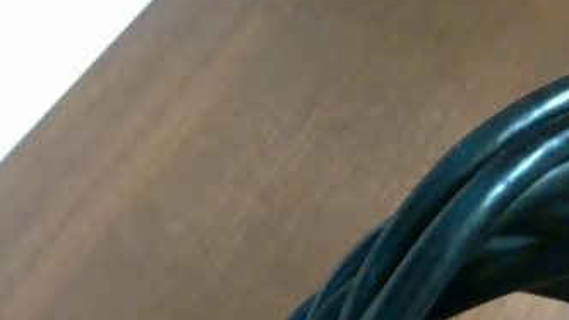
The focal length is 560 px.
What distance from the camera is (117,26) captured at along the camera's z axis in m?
0.570

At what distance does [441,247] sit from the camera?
0.076 m

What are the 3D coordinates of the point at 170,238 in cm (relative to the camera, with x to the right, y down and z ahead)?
(-8.7, 6.1, 43.0)

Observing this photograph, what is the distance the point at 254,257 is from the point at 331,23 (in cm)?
23.1

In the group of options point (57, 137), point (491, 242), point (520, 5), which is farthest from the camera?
point (57, 137)

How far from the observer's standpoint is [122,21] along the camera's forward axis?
0.572 metres

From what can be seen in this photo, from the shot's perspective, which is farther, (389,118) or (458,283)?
(389,118)

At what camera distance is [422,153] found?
1.358ft

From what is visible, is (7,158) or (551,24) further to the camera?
(7,158)

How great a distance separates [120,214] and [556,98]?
0.413 metres

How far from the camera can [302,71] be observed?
48.9 centimetres

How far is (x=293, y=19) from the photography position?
0.525m

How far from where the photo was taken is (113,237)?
1.460 feet

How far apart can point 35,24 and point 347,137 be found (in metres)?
0.291

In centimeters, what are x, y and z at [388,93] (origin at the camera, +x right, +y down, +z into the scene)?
(8.5, -5.4, 45.2)

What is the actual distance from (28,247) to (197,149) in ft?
0.521

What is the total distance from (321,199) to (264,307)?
0.294 ft

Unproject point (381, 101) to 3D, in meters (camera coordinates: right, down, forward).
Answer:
(0.078, -0.046, 0.449)

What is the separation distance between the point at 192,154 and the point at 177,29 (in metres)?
0.153

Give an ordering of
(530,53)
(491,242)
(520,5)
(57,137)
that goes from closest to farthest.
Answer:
1. (491,242)
2. (530,53)
3. (520,5)
4. (57,137)

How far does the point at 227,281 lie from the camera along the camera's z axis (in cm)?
39.9

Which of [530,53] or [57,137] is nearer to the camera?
[530,53]

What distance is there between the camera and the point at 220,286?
398 mm
